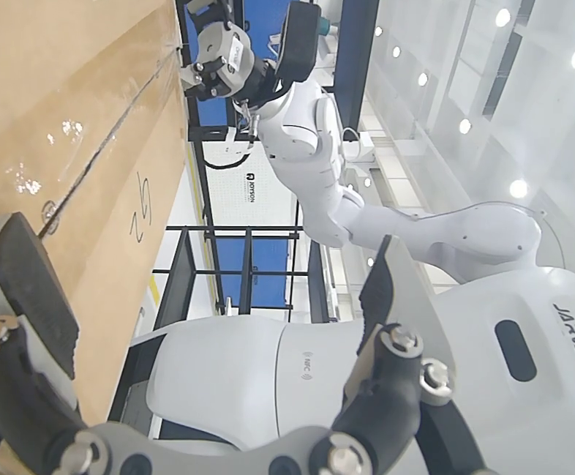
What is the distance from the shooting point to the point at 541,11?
4.161 m

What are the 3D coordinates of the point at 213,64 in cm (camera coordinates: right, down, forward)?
(-7.5, -18.2, 35.2)

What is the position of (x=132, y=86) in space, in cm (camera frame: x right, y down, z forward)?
(-8.8, -8.8, 18.6)

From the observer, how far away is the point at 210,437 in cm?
45.3

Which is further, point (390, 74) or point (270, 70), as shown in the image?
point (390, 74)

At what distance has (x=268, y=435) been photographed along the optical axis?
0.434 m

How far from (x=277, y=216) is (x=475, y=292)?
10.957ft

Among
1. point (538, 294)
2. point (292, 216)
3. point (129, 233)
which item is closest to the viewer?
point (129, 233)

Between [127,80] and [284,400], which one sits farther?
[284,400]

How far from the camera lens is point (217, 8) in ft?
1.175

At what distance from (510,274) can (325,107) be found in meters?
0.315

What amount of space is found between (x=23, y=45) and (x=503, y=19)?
5.670 meters

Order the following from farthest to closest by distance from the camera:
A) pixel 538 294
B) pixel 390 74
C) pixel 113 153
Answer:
pixel 390 74 → pixel 538 294 → pixel 113 153

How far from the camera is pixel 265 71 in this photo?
0.413m

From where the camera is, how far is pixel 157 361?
52.0cm

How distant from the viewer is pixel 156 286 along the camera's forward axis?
222.4cm

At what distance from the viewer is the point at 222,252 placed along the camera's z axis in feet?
12.322

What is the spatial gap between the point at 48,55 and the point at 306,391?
0.443 metres

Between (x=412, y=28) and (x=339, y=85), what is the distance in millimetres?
5472

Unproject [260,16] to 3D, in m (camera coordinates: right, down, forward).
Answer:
(-0.195, -1.707, 2.632)

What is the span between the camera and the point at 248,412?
0.444 meters

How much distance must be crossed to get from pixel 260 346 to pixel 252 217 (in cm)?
332.7

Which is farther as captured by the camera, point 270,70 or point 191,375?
point 191,375
